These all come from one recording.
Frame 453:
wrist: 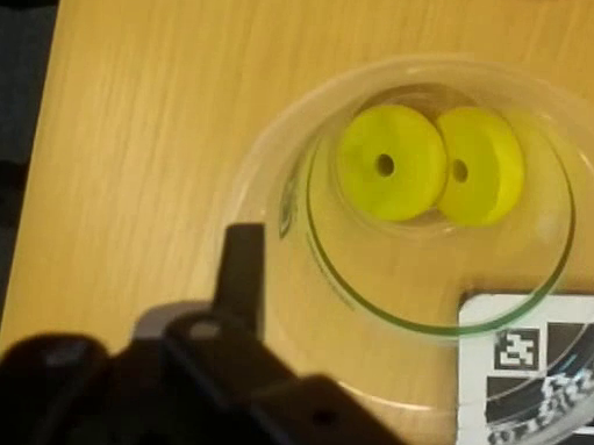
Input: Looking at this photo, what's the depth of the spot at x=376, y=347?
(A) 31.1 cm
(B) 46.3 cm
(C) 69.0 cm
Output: (A) 31.1 cm
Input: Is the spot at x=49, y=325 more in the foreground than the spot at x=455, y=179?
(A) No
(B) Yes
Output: (A) No
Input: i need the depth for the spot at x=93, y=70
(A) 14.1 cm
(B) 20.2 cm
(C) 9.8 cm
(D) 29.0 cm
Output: (D) 29.0 cm
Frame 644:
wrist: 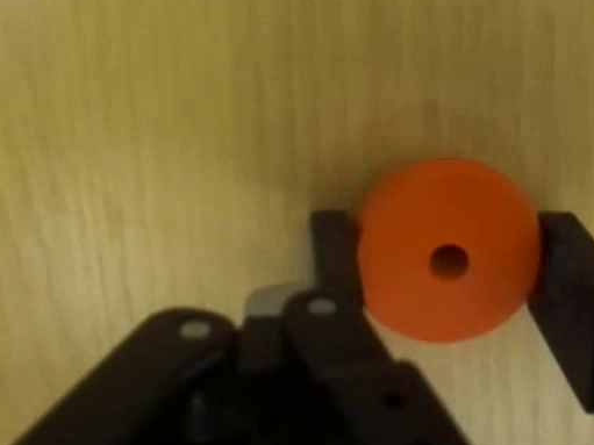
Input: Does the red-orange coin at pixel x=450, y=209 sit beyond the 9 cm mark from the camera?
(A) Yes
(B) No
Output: (A) Yes
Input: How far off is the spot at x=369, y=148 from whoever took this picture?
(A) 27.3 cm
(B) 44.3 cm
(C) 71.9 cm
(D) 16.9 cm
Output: (D) 16.9 cm
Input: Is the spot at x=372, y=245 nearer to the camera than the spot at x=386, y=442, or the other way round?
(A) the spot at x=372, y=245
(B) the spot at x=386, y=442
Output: (B) the spot at x=386, y=442
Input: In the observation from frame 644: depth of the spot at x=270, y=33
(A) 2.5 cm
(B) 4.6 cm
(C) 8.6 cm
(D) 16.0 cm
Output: (D) 16.0 cm
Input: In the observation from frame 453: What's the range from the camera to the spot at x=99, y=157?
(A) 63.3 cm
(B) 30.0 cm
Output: (B) 30.0 cm
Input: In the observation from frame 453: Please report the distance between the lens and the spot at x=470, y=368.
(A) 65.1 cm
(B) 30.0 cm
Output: (B) 30.0 cm
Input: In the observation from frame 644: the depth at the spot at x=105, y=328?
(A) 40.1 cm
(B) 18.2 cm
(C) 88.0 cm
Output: (B) 18.2 cm
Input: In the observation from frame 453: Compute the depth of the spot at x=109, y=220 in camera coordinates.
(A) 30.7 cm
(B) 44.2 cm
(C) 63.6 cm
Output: (A) 30.7 cm
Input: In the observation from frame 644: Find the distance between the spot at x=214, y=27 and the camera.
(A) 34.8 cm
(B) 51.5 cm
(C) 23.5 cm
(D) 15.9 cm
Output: (D) 15.9 cm
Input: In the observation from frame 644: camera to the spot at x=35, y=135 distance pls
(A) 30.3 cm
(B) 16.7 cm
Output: (B) 16.7 cm
